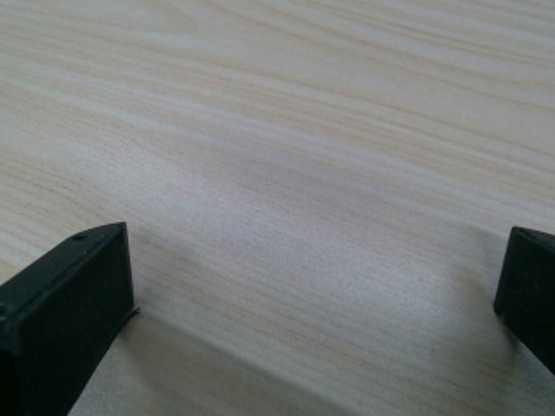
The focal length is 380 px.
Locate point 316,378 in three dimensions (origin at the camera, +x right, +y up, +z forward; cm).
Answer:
(1.0, -4.2, 9.2)

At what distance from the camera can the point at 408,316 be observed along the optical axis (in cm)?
9.9

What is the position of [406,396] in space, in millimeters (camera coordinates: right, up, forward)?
(31, -45, 91)

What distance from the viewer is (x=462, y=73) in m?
0.135

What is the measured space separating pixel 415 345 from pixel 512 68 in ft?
0.352

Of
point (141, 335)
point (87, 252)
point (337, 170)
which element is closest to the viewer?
point (87, 252)

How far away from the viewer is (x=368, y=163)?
0.119 metres

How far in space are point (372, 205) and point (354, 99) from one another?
0.133 feet

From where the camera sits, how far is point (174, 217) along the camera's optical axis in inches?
4.36

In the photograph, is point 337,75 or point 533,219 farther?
point 337,75

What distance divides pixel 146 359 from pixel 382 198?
7.9 cm

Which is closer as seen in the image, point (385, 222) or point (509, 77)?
point (385, 222)

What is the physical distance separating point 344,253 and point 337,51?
79 mm

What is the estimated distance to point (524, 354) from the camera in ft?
0.312

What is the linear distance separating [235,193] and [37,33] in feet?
0.349

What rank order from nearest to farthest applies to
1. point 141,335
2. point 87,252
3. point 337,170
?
point 87,252
point 141,335
point 337,170

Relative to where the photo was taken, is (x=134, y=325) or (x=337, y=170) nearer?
(x=134, y=325)

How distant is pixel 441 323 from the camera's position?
9.8 cm

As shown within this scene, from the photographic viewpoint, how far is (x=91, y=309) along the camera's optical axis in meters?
0.067

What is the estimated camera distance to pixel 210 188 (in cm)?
11.5

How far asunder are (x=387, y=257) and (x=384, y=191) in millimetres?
21

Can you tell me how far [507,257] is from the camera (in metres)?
0.081

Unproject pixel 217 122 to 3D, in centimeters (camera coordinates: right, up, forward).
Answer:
(-2.0, 2.9, 12.6)
